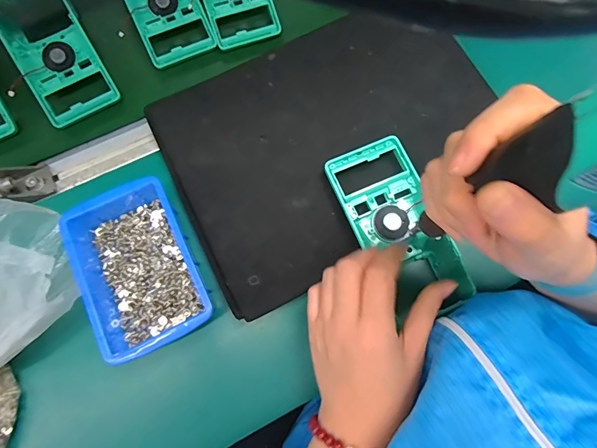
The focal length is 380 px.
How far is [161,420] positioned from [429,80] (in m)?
0.448

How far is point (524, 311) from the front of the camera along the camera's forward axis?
280mm

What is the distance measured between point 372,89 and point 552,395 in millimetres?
313

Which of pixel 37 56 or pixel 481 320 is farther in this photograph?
pixel 37 56

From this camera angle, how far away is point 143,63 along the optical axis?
0.435 meters

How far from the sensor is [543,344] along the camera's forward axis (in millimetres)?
262

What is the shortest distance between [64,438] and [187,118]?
1.072 feet

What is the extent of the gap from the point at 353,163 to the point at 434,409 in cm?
21.8

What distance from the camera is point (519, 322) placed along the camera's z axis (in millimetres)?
274

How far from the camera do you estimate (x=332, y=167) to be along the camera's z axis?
1.209 ft

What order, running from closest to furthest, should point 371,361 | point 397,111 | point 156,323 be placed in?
point 371,361 → point 156,323 → point 397,111

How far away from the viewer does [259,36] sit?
1.471 ft

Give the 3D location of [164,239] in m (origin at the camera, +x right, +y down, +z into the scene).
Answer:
(-0.136, 0.014, 0.388)

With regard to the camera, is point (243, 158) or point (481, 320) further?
point (243, 158)

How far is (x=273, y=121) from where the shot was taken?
1.316 ft

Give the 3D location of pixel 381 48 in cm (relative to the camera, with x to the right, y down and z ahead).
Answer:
(9.3, -19.9, 41.6)

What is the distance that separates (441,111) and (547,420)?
0.295 meters

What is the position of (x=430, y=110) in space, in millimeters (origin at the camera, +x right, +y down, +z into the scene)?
(144, -125, 407)

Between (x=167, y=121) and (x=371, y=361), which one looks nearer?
(x=371, y=361)

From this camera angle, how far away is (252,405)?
0.410 metres

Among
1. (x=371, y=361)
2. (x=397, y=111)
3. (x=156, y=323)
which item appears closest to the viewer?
(x=371, y=361)

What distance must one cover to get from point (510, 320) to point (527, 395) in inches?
2.02

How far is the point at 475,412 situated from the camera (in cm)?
23.5
